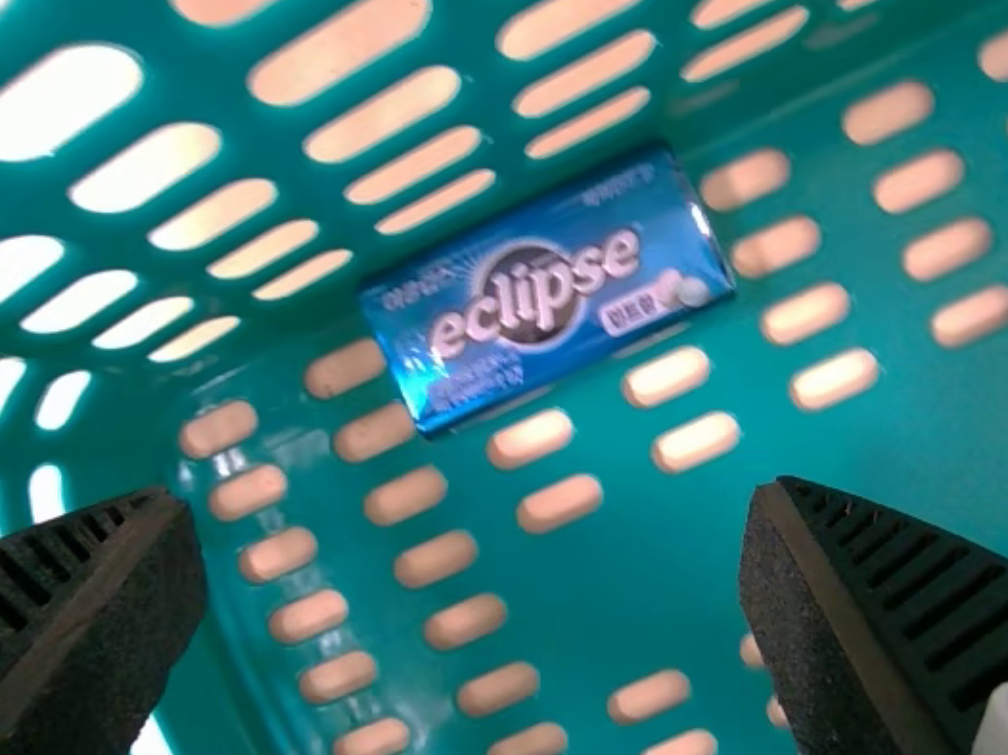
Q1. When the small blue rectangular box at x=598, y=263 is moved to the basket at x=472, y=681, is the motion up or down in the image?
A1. down

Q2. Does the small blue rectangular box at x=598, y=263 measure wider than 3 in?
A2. nope

